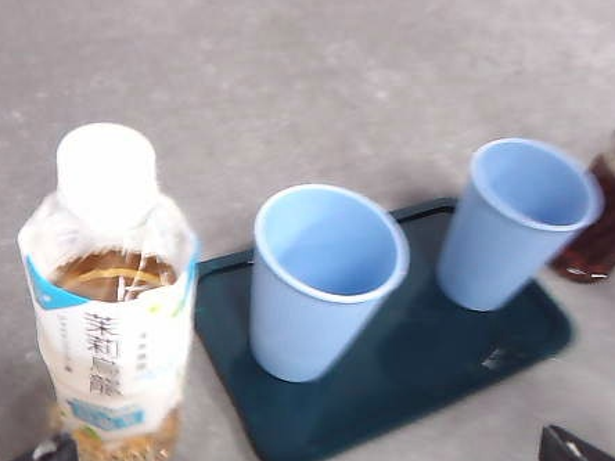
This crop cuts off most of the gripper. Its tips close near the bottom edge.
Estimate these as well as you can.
tcp to the white cap located at (x=108, y=188) along the approach axis, how far
Write numbers in words. Answer: ten centimetres
tcp to the dark tray located at (x=425, y=352) along the approach axis, how far
Write numbers in words. Answer: thirty centimetres
tcp to the blue cup located at (x=330, y=248) along the approach axis, how far
Write numbers in words. Answer: twenty-seven centimetres
In the image from the wrist camera, what shift lines the gripper up on the white cap located at (x=108, y=188)? Write numbers in words. Answer: left by seven centimetres, then up by three centimetres
Should the jaws be shifted right to match up with the dark tray located at (x=425, y=352)? (yes/no) Answer: yes
